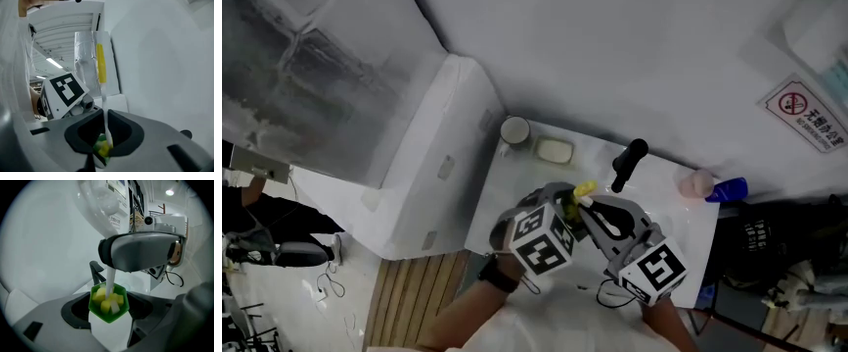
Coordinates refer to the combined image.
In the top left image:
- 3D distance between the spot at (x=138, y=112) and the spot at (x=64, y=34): 2313 mm
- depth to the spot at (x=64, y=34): 1224 mm
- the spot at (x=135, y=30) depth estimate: 269 mm
